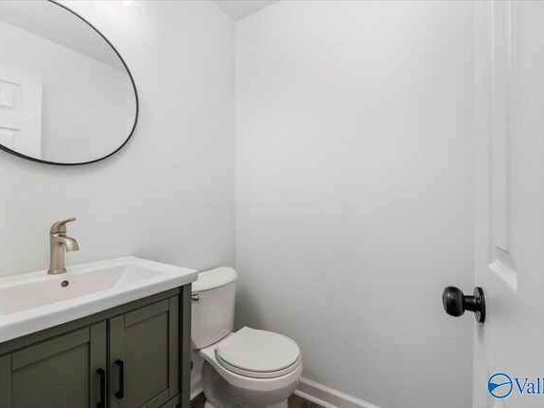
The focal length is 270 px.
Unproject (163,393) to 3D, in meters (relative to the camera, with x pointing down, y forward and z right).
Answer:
(0.71, 1.03, -0.40)

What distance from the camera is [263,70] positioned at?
1849mm

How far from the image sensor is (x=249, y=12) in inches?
74.2

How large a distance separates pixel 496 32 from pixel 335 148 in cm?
115

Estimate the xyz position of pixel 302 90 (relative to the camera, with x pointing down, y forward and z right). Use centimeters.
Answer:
(-70, 168, 19)

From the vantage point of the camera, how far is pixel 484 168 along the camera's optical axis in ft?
1.64

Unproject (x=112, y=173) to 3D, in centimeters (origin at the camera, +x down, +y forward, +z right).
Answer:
(-14, 130, -75)

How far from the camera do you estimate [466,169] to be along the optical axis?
1.22 meters

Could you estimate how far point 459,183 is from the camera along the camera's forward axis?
4.05ft

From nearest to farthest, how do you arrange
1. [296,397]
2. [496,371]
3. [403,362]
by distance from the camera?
1. [496,371]
2. [403,362]
3. [296,397]

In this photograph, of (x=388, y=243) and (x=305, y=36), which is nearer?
(x=388, y=243)

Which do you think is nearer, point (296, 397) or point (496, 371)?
point (496, 371)

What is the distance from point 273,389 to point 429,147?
4.34 feet

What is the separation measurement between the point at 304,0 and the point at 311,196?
1202 millimetres

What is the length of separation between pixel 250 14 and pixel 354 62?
0.89 m

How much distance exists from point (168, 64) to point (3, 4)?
0.66 meters

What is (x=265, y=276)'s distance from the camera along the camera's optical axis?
6.07ft

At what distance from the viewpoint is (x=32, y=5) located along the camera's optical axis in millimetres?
1074

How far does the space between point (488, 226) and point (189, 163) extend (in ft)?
4.93

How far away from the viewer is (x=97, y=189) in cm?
125

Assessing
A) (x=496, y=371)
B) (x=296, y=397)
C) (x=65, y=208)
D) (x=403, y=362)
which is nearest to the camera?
(x=496, y=371)

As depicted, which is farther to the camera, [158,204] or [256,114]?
[256,114]

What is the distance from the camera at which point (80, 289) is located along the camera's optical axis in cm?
108
